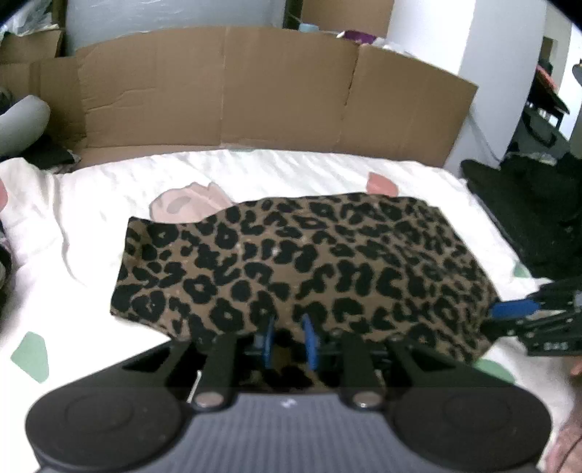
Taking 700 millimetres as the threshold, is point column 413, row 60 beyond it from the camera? no
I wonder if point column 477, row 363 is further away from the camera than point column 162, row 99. no
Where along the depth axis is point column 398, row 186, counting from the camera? Approximately 378 millimetres.
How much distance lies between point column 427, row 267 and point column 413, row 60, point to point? They're about 340 millimetres apart.
